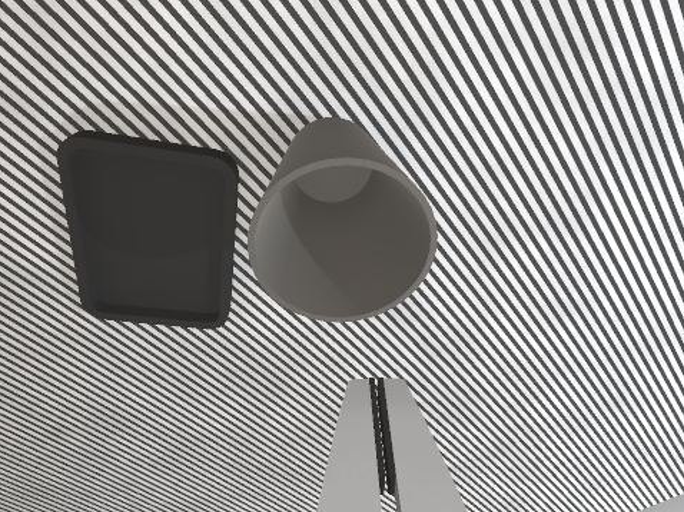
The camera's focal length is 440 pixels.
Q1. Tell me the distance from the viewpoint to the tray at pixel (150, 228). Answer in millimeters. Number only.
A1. 292

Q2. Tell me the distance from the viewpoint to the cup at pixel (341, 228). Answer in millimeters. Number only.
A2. 267

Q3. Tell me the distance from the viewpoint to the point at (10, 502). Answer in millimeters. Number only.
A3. 451

